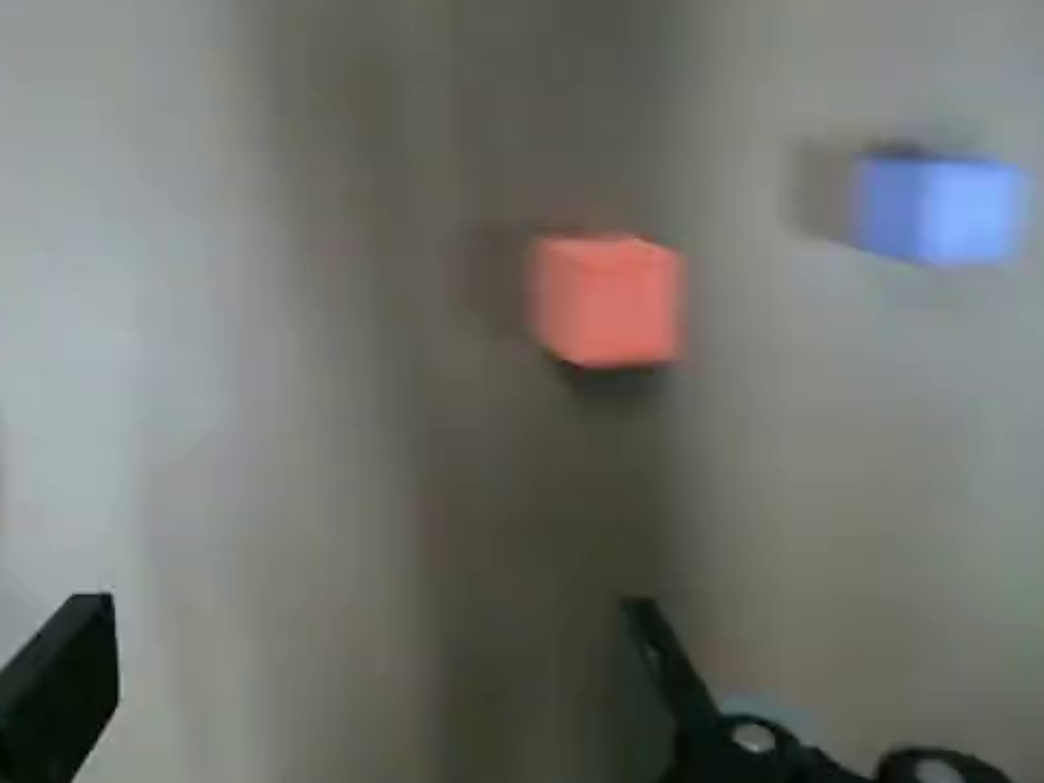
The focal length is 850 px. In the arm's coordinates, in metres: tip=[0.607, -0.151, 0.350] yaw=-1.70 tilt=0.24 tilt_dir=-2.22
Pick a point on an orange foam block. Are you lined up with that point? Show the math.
Orange foam block: at (606, 291)
Where the gripper would land: (284, 281)
Gap right in the picture: about 0.178 m
Gap up in the picture: about -0.005 m
Picture right, in the arm's axes = (cos(yaw), sin(yaw)) = (cos(-1.70), sin(-1.70)) = (-0.129, -0.992)
Picture up, in the arm's axes = (-sin(yaw), cos(yaw)) = (0.992, -0.129)
Move = gap right * picture right + gap up * picture up = 0.178 * (-0.129, -0.992) + (-0.005) * (0.992, -0.129) = (-0.028, -0.176) m
Target = tip + move = (0.607, -0.151) + (-0.028, -0.176) = (0.579, -0.327) m
Distance to move = sqrt((-0.028)^2 + (-0.176)^2) = 0.178 m
Lined up (within 0.02 m)? 0.178 >= 0.02, so no
